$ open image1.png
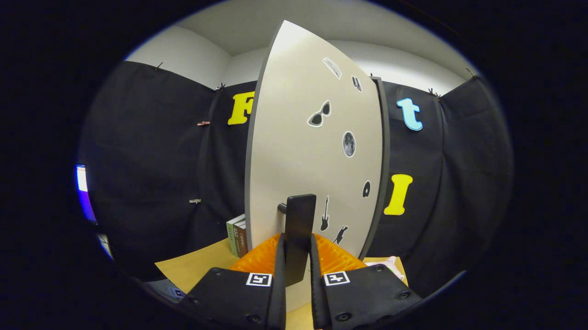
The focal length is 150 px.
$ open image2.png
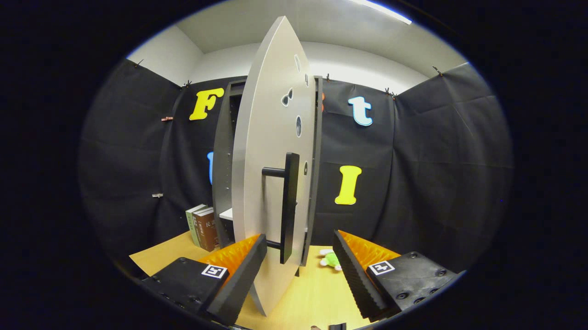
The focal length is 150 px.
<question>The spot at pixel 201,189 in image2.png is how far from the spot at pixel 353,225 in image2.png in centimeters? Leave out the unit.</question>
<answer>116.6</answer>
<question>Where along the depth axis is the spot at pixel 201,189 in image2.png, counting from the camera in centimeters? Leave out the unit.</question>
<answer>93.9</answer>
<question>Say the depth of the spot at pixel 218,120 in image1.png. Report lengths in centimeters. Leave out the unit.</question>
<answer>102.7</answer>
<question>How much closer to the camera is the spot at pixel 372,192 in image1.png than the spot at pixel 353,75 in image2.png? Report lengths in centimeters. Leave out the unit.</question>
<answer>63.1</answer>
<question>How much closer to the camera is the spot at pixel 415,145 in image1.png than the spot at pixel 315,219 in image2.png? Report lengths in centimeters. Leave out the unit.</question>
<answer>27.0</answer>
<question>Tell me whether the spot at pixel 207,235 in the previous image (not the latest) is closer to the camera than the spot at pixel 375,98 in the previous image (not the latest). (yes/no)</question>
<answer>No</answer>
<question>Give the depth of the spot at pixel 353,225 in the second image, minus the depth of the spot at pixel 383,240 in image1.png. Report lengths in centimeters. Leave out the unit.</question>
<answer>19.1</answer>
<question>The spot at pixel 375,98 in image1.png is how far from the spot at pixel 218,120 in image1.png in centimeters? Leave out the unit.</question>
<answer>112.3</answer>
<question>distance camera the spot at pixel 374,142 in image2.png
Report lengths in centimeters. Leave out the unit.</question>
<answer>96.2</answer>
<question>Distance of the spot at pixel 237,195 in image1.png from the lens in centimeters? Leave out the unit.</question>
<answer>102.2</answer>
